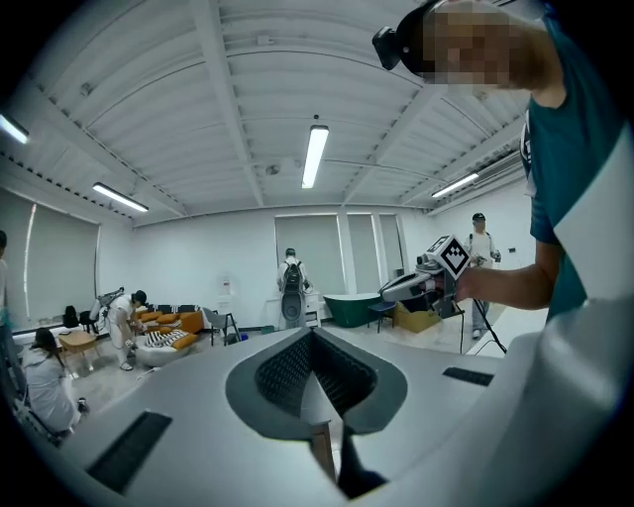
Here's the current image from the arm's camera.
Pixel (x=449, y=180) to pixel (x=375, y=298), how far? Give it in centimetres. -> about 323.2 centimetres
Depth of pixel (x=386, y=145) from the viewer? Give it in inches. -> about 70.4 inches
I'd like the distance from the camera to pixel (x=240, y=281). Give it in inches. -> about 125.5 inches
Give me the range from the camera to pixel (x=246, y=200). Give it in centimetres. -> about 319.8 centimetres
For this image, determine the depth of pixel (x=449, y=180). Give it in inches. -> about 102.0 inches
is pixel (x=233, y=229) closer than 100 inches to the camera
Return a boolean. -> false
